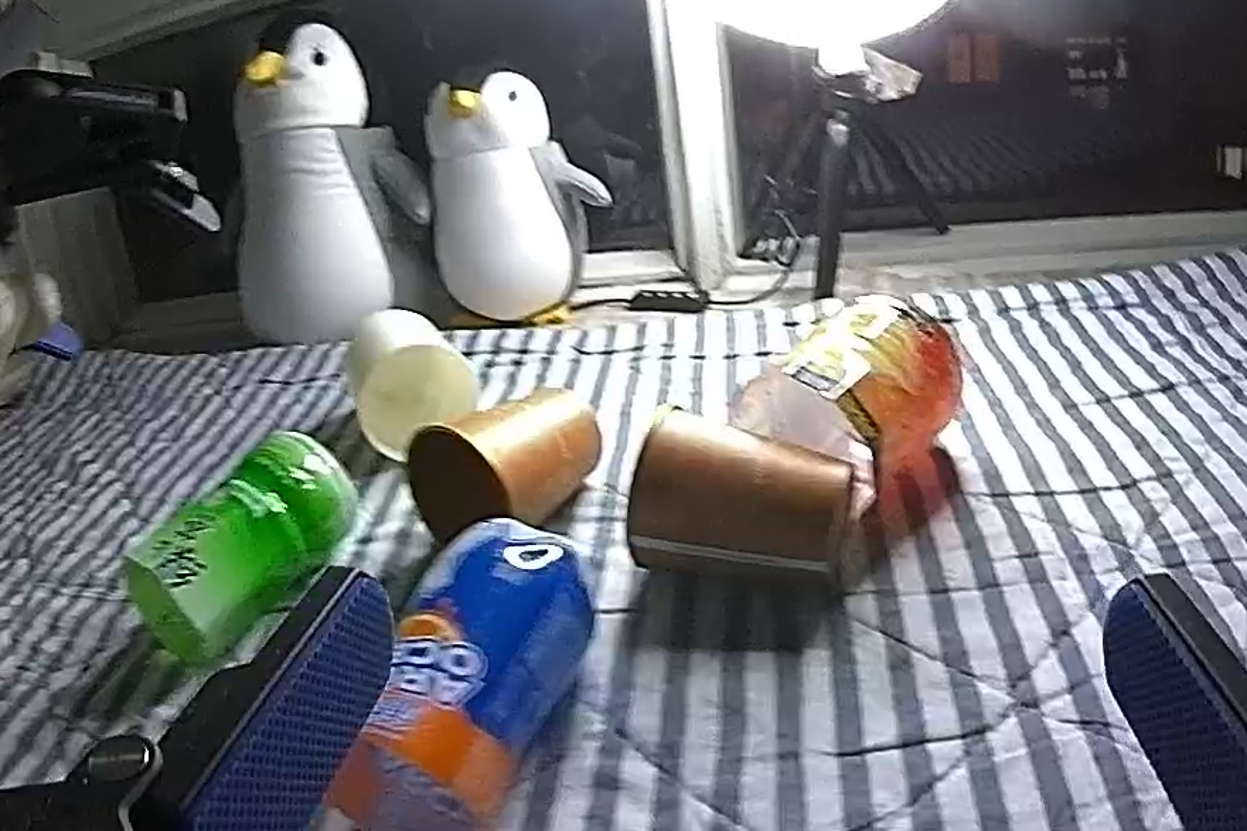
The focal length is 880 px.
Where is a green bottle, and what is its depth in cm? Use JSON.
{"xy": [201, 574], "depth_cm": 31.9}
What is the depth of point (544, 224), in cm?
69.5
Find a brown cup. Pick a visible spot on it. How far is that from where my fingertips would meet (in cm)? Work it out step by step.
Where the fingertips would meet: pixel (752, 569), depth ≈ 12.9 cm
Brown cup: pixel (515, 459), depth ≈ 38.8 cm
Ahead = object depth - fingertip depth = 38.8 - 12.9 = 25.9 cm
Right of the fingertips ≈ -10.6 cm
Down from the fingertips ≈ 2.3 cm
Total distance = sqrt(ahead^2 + right^2 + down^2) = sqrt(25.9^2 + (-10.6)^2 + 2.3^2) = 28.1 cm
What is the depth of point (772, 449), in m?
0.363
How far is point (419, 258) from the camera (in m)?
0.719
